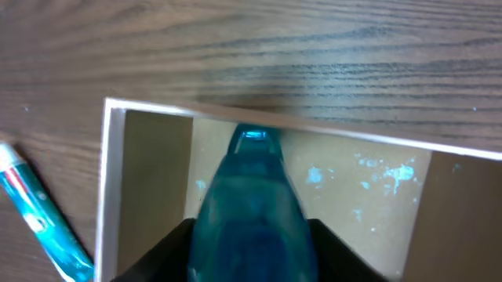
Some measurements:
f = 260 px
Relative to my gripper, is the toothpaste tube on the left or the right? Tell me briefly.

Left.

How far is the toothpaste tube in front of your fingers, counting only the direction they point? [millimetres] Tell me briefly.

Roughly 101 mm.

